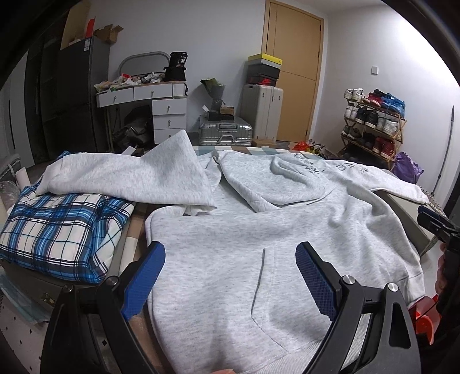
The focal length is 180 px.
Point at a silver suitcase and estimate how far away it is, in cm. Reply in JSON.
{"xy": [224, 132], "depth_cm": 141.3}
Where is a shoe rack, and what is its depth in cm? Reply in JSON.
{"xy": [374, 124], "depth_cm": 96.9}
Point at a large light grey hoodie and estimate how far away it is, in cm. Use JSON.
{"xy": [259, 236], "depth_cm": 23.4}
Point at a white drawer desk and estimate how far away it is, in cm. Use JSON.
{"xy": [161, 106], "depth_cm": 136.7}
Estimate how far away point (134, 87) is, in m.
1.197
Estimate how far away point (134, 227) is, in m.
0.228
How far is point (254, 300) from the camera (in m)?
0.161
